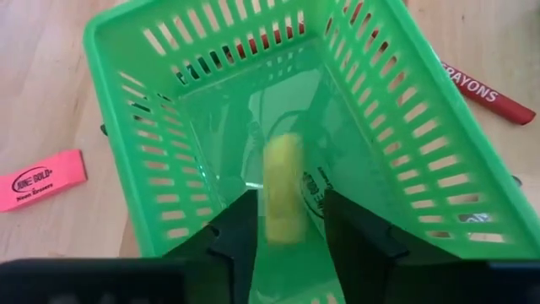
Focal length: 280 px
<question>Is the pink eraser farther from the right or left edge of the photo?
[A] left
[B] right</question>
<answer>B</answer>
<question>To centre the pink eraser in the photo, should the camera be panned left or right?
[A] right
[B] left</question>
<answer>B</answer>
